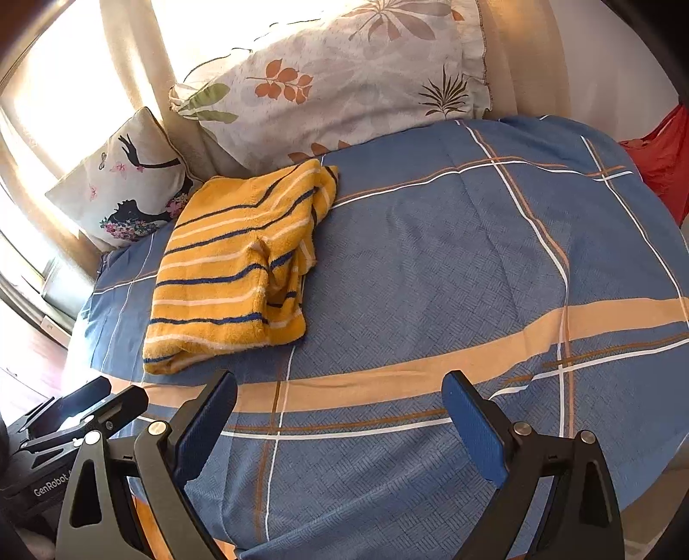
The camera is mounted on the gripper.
What distance is the point at (495, 396) from the camera at?
~141 mm.

Estimate, in the real 3D scene, the distance from the point at (221, 155) to the point at (272, 458).
~532 mm.

Estimate how far from the lens the point at (272, 458) is.
~174 mm.

The point at (391, 489) — depth?
~130 mm.

